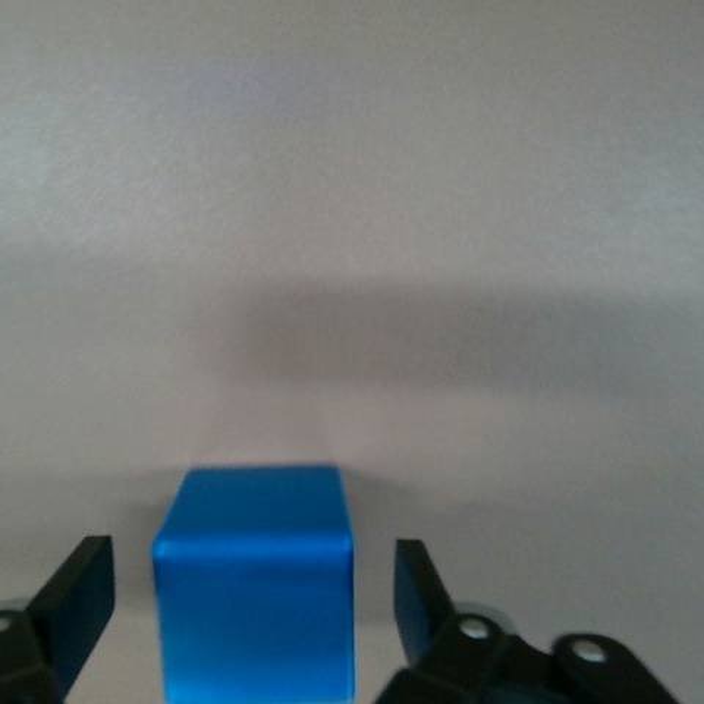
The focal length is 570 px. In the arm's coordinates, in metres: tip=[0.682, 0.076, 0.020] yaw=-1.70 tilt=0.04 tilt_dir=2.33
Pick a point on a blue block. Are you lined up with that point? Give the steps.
Blue block: pixel (253, 588)
Going straight down, the gripper lands at: (259, 560)
Offset right in the image ≈ 0.000 m
Offset up in the image ≈ 0.005 m (measured in the arm's xy plane; from this camera angle, the point appears below the landing spot)
Image right, in the arm's axes = (cos(yaw), sin(yaw)) = (cos(-1.70), sin(-1.70)) = (-0.129, -0.992)
Image up, in the arm's axes = (-sin(yaw), cos(yaw)) = (0.992, -0.129)
Move = offset right * image right + offset up * image up = 0.000 * (-0.129, -0.992) + 0.005 * (0.992, -0.129) = (0.005, -0.001) m
Target = tip + move = (0.682, 0.076) + (0.005, -0.001) = (0.687, 0.075) m
Distance to move = sqrt(0.005^2 + (-0.001)^2) = 0.005 m
Lined up (within 0.02 m)? 0.005 < 0.02, so yes
